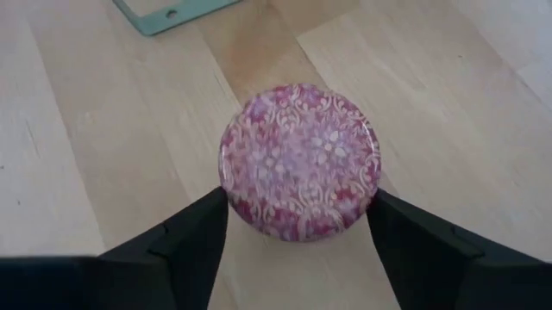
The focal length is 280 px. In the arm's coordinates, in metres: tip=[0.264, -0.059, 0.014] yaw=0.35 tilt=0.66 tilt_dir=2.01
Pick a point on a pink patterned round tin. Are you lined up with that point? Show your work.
Pink patterned round tin: at (298, 160)
Where the gripper would land if lowered vertically: (301, 200)
Error right in the picture ~ 0.000 m
Error up in the picture ~ 0.011 m
Picture right, in the arm's axes = (cos(yaw), sin(yaw)) = (cos(0.35), sin(0.35)) = (0.939, 0.343)
Picture up, in the arm's axes = (-sin(yaw), cos(yaw)) = (-0.343, 0.939)
Move = error right * picture right + error up * picture up = 0.000 * (0.939, 0.343) + 0.011 * (-0.343, 0.939) = (-0.004, 0.010) m
Goal = tip + move = (0.264, -0.059) + (-0.004, 0.010) = (0.260, -0.049) m
Length of the move = sqrt((-0.004)**2 + 0.010**2) = 0.011 m
Lined up (within 0.02 m)? 0.011 < 0.02, so yes
